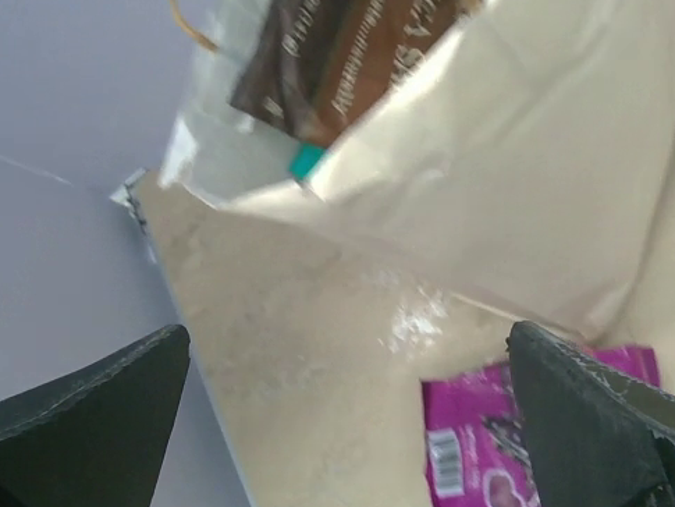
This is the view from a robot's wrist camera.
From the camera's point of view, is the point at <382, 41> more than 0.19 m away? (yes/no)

yes

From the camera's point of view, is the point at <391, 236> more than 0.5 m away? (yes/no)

no

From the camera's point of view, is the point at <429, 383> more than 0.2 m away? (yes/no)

yes

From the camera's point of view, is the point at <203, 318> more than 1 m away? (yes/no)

no

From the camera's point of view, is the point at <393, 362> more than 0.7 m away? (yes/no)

no

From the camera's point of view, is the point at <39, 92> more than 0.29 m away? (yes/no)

yes

